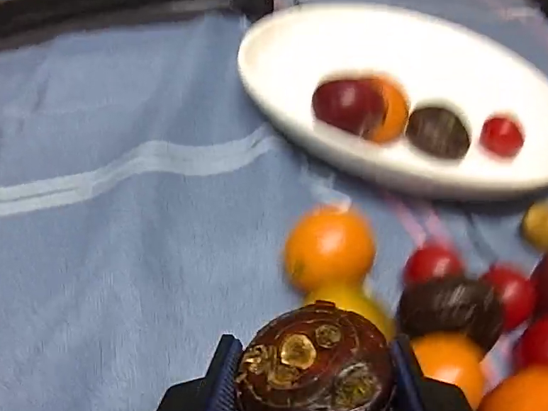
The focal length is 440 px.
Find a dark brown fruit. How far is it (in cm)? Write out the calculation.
Pixel: (317, 373)
Endpoints: (245, 349), (388, 407)
Size in the image = √((388 − 245)² + (407 − 349)²) = 154 px
True size ≈ 4.0 cm
Depth = focal length × true size / size in the image = 440 × 4.0 / 154 = 11.4 cm
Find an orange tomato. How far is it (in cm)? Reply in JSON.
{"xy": [537, 402], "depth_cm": 13.0}
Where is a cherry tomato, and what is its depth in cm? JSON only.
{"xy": [514, 287], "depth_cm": 17.8}
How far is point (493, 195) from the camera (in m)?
0.220
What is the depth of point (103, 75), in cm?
30.3
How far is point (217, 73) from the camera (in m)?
0.314
